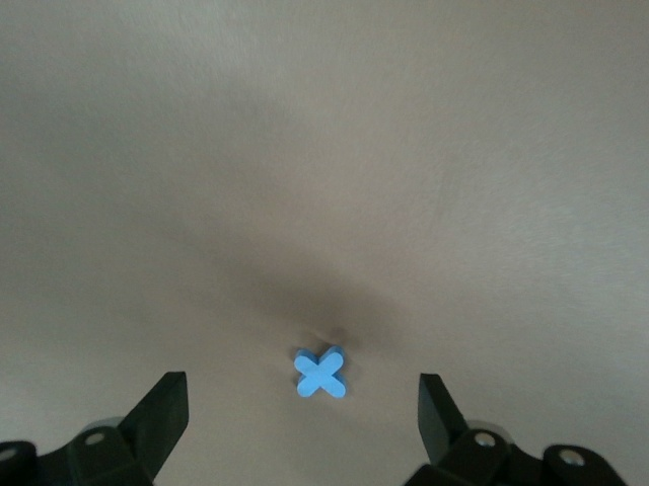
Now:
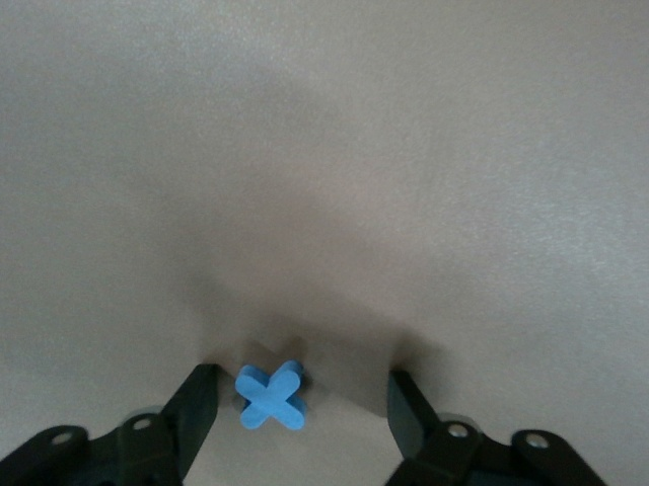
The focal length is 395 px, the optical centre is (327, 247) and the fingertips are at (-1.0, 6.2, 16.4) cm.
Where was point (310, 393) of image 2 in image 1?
[350, 370]
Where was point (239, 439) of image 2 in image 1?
[296, 405]
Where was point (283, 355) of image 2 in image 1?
[330, 341]
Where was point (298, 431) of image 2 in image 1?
[341, 399]
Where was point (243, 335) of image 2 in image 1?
[299, 326]
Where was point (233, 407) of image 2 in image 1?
[291, 380]
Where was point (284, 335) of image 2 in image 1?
[330, 327]
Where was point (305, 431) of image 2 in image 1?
[347, 399]
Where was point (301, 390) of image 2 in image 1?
[344, 367]
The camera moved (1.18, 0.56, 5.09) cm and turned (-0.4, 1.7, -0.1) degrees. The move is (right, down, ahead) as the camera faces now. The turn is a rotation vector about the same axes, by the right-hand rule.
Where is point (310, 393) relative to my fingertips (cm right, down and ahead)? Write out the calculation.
In image 1: (350, 370)
Lens distortion: small
With the camera's turn undone = (350, 370) rotated by (0.4, -1.7, 0.1) degrees = (338, 367)
Parallax in x = 338 - 310 = 28 px
Pixels from centre = 338 - 327 = 11 px
Depth = (focal length * move right - pixels from centre * move ahead) / parallax = (395 * 1.18 - 11 * 5.09) / 28 = (466.1 - 55.99) / 28 = 410.11 / 28 = 14.6 cm
Right of the camera = (x - centre x) * depth / focal length = (310 - 327) * 14.6 / 395 = -0.6 cm
Down from the camera = (y - centre y) * depth / focal length = (393 - 247) * 14.6 / 395 = 5.4 cm
Offset = (right, down, depth) - fingertips = (-0.6, 5.4, 14.6) - (-1.0, 6.2, 16.4) = (0.4, -0.8, -1.8) cm
Between the fingers? yes
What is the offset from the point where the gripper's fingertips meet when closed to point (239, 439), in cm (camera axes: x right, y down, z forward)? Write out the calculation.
In image 1: (296, 405)
Lens distortion: small
With the camera's turn undone = (296, 405) rotated by (0.4, -1.7, 0.1) degrees = (284, 402)
Parallax in x = 284 - 239 = 45 px
Pixels from centre = 284 - 327 = -43 px
Depth = (focal length * move right - pixels from centre * move ahead) / parallax = (395 * 1.18 - (-43) * 5.09) / 45 = (466.1 - (-218.87)) / 45 = 684.97 / 45 = 15.2 cm
Right of the camera = (x - centre x) * depth / focal length = (239 - 327) * 15.2 / 395 = -3.4 cm
Down from the camera = (y - centre y) * depth / focal length = (439 - 247) * 15.2 / 395 = 7.4 cm
Offset = (right, down, depth) - fingertips = (-3.4, 7.4, 15.2) - (-1.0, 6.2, 16.4) = (-2.4, 1.2, -1.2) cm
Between the fingers? maybe
